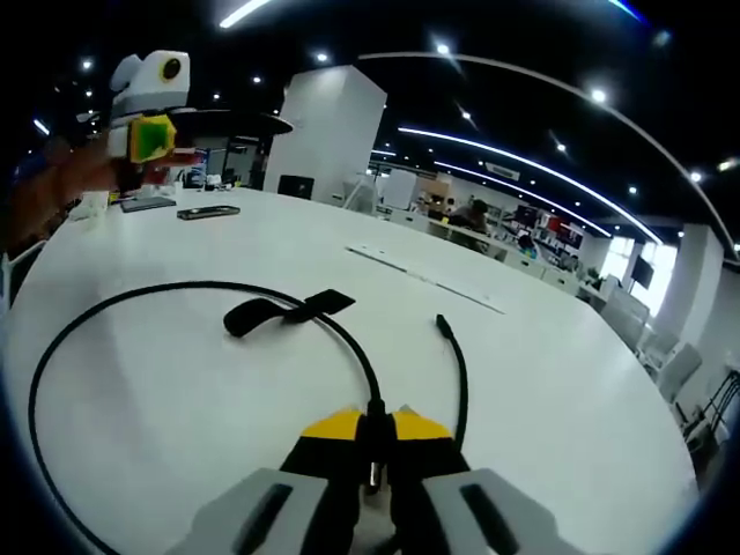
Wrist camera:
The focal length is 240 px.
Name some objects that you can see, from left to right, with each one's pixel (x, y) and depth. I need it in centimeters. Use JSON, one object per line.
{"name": "black smartphone", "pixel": [215, 211], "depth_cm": 47.8}
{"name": "black velcro strap", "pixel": [248, 316], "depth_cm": 15.2}
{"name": "black computer monitor", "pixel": [298, 186], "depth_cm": 253.4}
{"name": "gray office chair", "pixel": [360, 192], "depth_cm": 244.7}
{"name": "white cabinet", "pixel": [416, 221], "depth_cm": 227.1}
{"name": "white cabinet", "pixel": [517, 260], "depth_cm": 188.1}
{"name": "black computer monitor", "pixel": [525, 215], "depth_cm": 391.4}
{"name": "white cabinet", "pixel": [567, 282], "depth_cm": 169.4}
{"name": "black computer monitor", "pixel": [568, 236], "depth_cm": 356.9}

